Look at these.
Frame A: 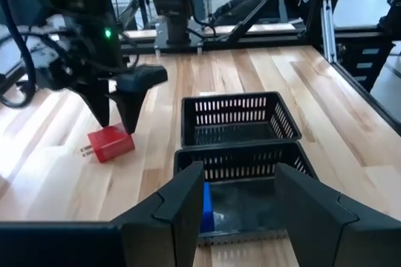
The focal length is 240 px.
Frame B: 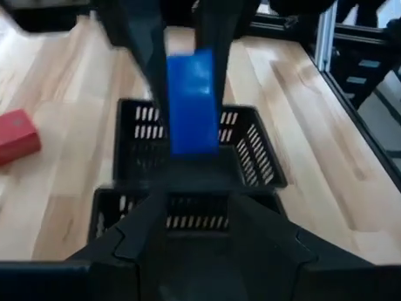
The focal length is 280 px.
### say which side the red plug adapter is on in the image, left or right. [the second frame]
Left

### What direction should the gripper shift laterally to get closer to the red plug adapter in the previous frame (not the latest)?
Left

